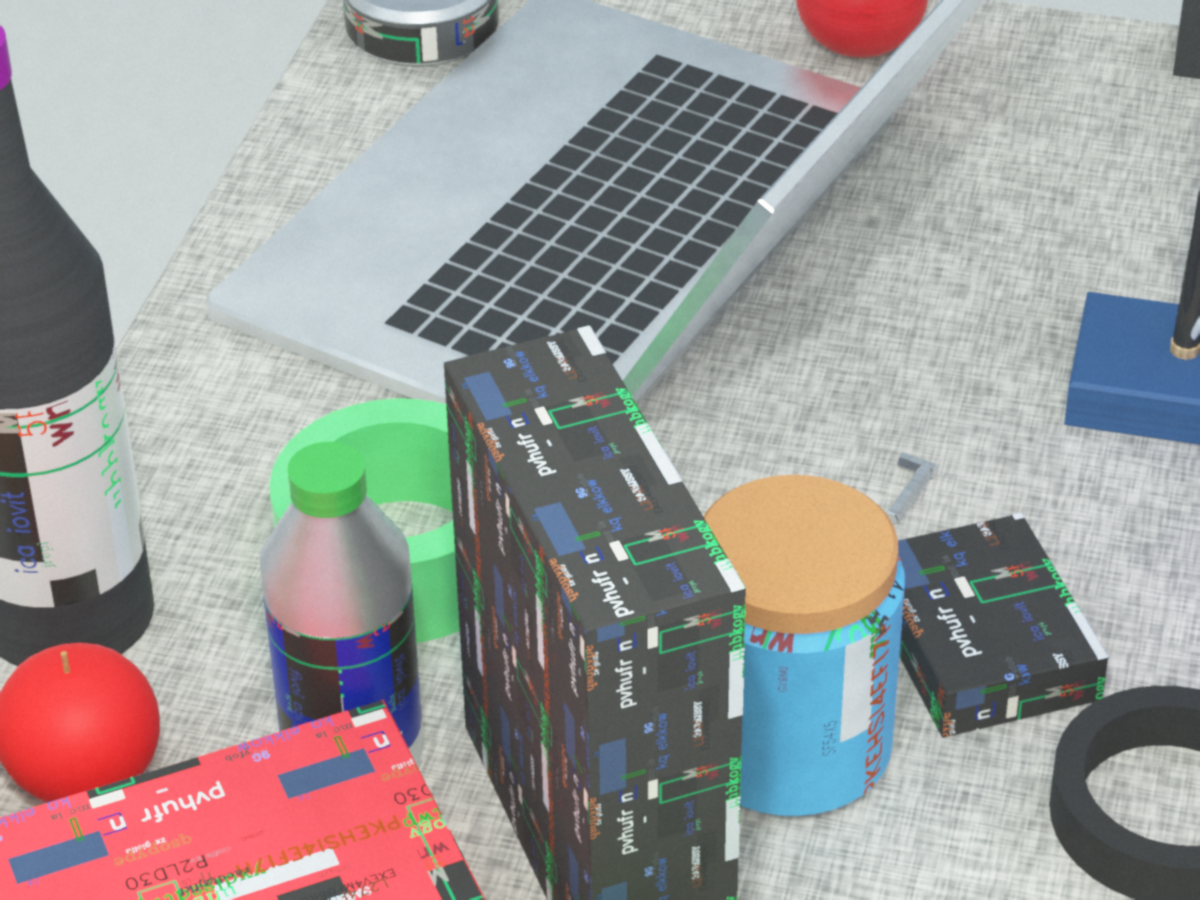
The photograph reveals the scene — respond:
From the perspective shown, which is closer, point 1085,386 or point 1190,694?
point 1190,694

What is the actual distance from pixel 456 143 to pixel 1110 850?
565 millimetres

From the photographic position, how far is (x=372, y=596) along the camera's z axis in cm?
119.3

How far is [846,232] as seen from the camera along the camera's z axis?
5.068 feet

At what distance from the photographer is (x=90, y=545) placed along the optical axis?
1.28m

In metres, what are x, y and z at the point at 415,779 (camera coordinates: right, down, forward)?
(-0.072, 0.128, 1.191)

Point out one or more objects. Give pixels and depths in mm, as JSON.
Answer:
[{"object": "box", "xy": [593, 629], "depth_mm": 1049}, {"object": "laptop", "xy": [566, 198], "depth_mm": 1547}]

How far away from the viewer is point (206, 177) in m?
2.89

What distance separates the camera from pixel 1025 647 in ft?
4.21

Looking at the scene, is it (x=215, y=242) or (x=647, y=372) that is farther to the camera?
(x=215, y=242)

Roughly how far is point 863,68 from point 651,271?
0.23 m

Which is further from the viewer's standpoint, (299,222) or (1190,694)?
(299,222)

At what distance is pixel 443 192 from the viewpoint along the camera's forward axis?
1554mm

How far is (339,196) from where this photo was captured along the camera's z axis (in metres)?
1.55

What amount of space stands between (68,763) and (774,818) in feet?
0.94

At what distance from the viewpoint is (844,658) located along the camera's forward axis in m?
1.19

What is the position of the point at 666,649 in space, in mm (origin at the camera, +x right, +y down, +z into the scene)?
(23, 70, 1069)

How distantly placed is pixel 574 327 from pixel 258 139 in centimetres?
24.3
